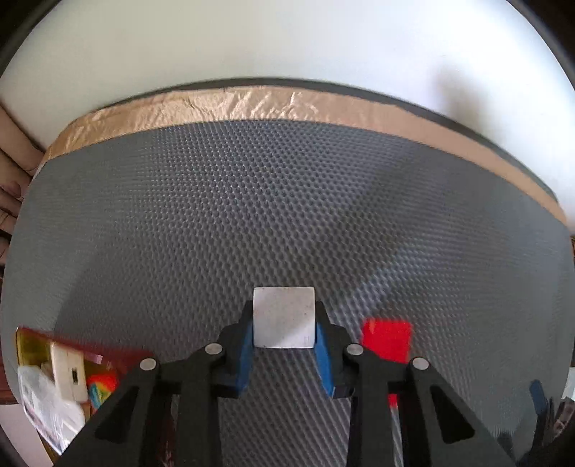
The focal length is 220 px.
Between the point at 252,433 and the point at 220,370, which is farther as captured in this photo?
the point at 252,433

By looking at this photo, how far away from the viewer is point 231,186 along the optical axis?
165 mm

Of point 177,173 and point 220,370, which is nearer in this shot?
point 220,370

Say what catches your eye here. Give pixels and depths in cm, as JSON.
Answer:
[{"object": "red block", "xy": [386, 339], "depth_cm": 12.5}, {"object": "white cube", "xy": [283, 316], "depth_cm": 10.5}]

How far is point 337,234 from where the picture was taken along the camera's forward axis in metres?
0.154

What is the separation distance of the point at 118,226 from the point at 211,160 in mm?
105

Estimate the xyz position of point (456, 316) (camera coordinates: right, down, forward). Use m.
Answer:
(0.145, 0.058, 0.135)

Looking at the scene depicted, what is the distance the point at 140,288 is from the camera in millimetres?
145

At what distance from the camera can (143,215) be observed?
161mm

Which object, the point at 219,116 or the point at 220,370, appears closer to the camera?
the point at 220,370

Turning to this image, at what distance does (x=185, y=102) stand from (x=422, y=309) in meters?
0.313

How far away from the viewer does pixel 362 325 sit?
136 mm

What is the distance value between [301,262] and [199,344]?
0.300 feet

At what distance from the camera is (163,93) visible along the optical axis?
21.2cm

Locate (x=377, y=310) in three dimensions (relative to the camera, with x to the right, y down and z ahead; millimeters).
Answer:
(66, 45, 139)

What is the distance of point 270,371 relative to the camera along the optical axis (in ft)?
0.422

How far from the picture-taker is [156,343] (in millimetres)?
133

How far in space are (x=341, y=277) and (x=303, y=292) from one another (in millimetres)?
48
